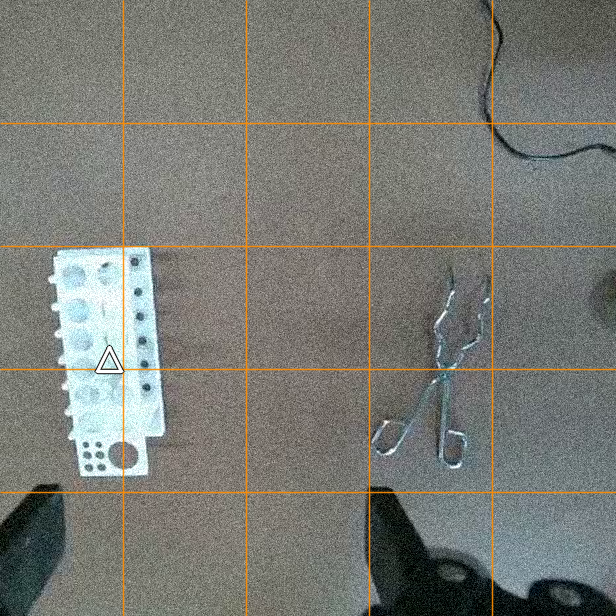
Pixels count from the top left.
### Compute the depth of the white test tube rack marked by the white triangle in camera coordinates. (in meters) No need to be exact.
0.49 m

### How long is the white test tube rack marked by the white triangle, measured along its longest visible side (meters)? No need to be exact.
0.23 m

